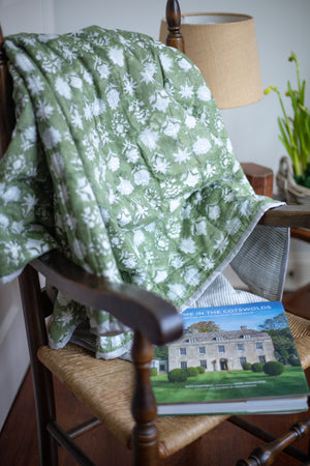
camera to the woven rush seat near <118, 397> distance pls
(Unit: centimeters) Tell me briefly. It's 134 cm away.
